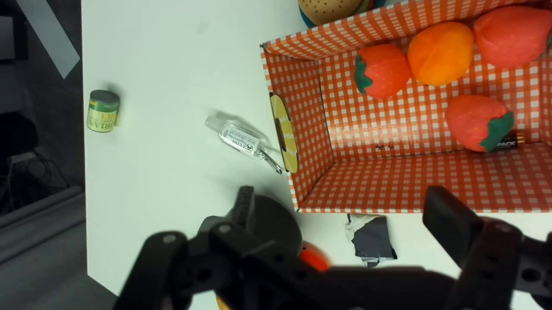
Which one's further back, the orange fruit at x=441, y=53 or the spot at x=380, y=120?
spot at x=380, y=120
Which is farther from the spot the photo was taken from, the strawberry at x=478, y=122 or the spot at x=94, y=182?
spot at x=94, y=182
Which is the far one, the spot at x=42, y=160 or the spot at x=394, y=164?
spot at x=42, y=160
